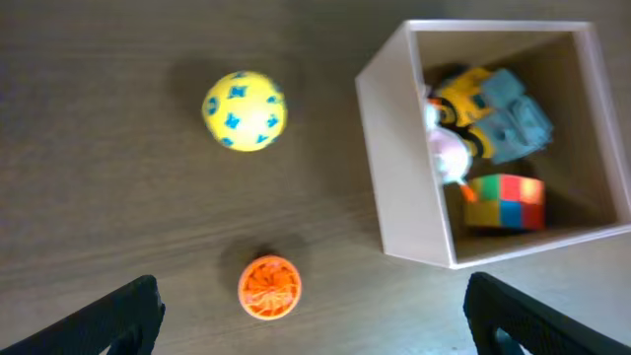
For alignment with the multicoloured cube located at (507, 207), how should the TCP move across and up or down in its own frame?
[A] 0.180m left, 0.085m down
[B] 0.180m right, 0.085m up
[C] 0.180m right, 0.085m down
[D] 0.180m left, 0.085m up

C

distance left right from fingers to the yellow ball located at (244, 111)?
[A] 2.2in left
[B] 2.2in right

A

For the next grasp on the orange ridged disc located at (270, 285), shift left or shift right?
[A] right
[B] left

B

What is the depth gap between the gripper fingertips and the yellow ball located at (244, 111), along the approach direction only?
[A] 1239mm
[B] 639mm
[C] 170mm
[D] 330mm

C

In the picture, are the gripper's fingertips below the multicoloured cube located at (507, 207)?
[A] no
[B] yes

B

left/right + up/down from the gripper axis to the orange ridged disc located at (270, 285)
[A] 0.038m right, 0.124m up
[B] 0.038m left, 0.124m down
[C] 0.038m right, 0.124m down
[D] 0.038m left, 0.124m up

B

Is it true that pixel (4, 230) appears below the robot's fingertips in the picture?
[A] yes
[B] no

B

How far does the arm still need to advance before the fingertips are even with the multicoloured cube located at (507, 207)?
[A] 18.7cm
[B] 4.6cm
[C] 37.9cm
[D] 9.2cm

A

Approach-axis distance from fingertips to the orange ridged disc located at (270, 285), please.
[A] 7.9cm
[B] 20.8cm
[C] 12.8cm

C

